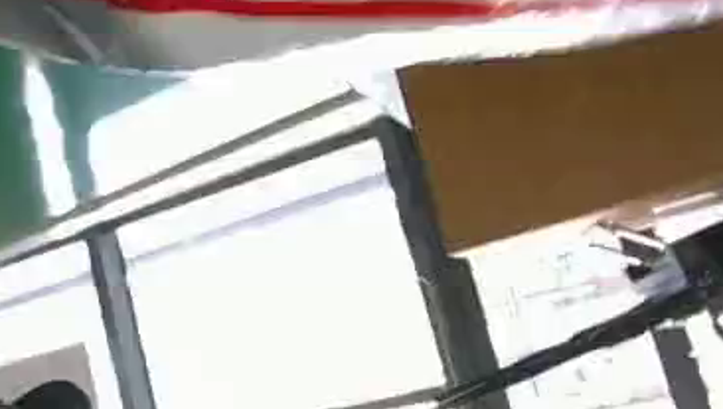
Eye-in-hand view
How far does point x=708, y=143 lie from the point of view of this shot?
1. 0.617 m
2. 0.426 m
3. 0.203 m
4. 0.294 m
2. 0.426 m
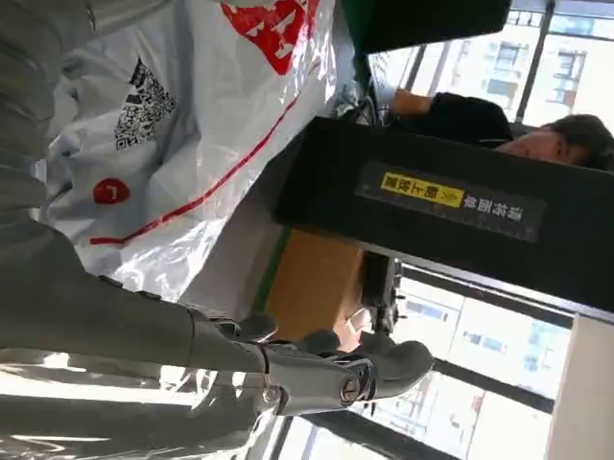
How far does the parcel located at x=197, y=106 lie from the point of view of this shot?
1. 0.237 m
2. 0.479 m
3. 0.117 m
1. 0.237 m
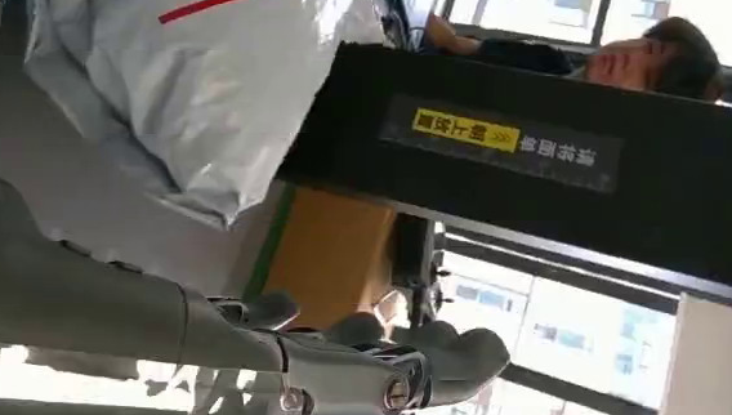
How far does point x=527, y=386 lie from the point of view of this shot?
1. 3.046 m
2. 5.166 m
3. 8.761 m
1. 3.046 m
